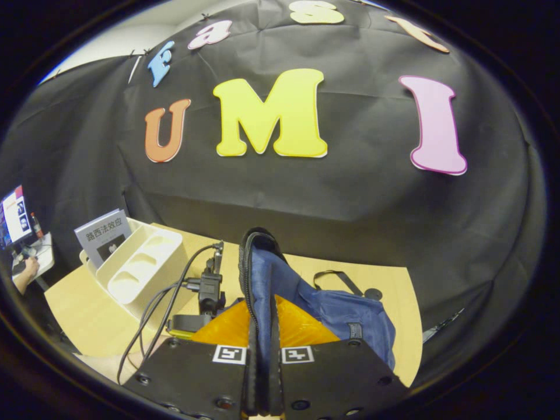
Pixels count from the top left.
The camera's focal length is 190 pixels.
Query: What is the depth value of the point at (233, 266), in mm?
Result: 552 millimetres.
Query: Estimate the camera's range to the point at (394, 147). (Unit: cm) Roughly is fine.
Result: 37 centimetres.
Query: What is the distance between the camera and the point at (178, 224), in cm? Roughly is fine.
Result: 76 centimetres.
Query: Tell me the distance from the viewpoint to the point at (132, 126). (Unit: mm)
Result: 665 millimetres.
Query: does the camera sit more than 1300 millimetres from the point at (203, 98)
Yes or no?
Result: No.
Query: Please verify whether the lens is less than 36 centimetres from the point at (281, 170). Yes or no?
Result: No.
